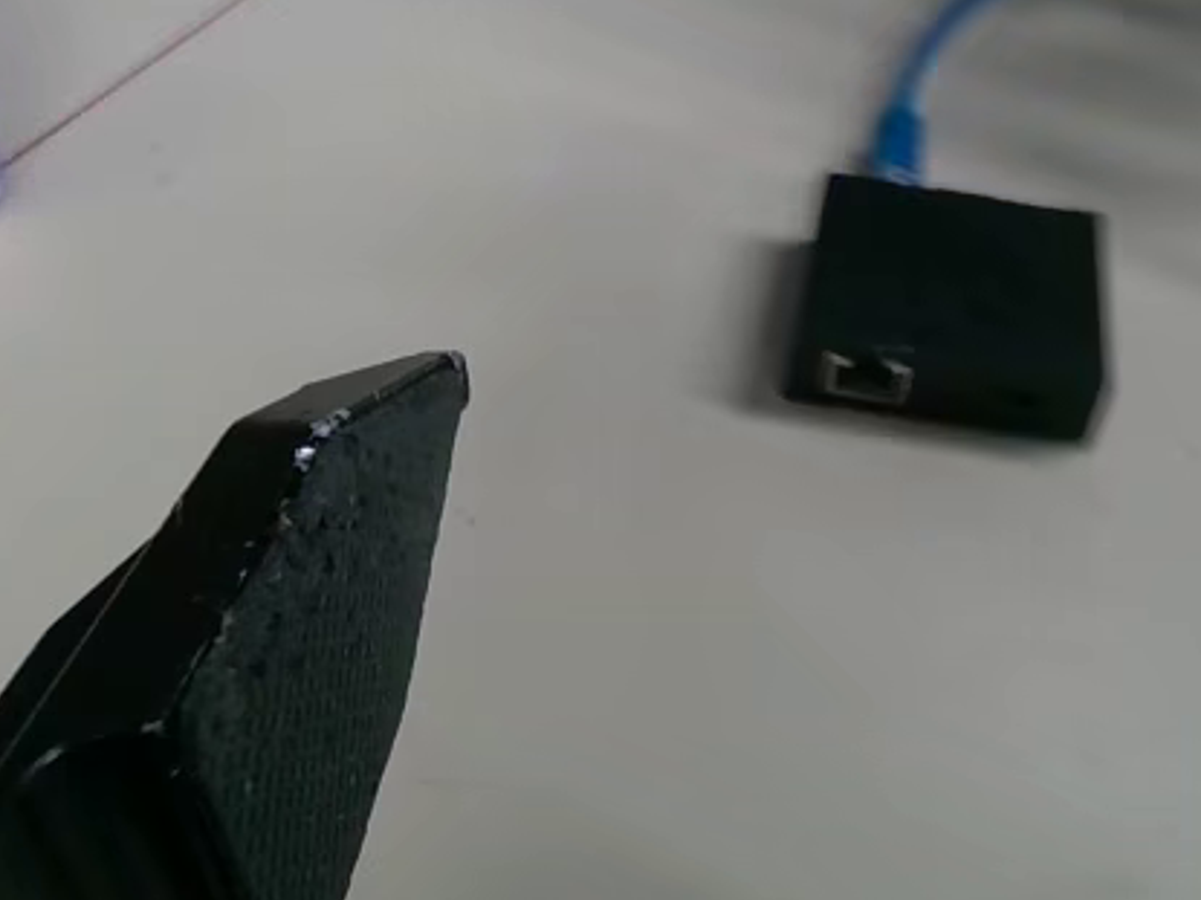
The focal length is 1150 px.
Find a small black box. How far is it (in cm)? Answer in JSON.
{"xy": [947, 311], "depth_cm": 19.6}
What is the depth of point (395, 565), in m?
0.083
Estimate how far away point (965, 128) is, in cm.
24.7
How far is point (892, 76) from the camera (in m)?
0.258
